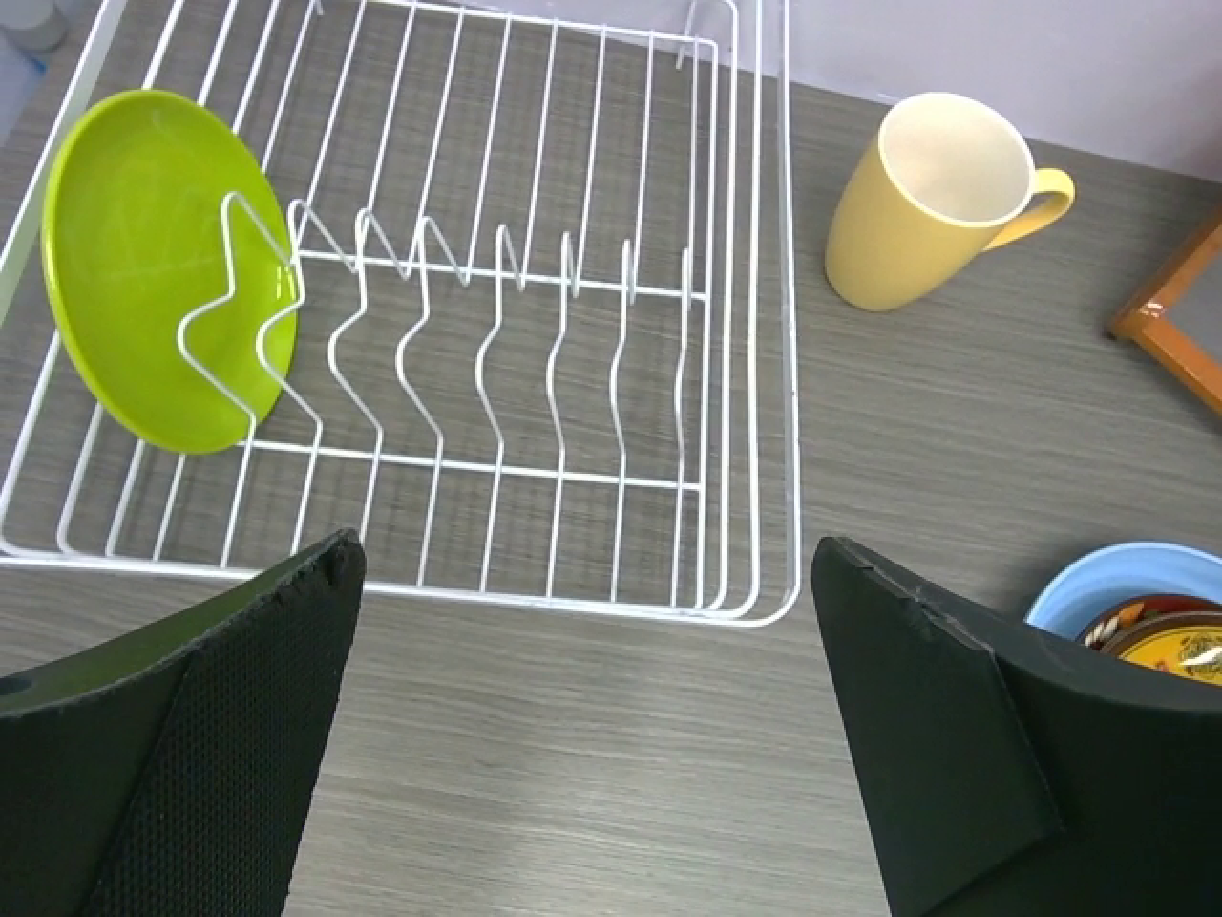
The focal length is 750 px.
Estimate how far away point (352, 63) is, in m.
0.459
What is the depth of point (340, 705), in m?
0.344
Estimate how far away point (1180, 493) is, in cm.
43.2
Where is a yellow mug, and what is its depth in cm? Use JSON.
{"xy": [917, 209], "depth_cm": 35.2}
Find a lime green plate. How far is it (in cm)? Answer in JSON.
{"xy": [144, 249], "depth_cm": 30.0}
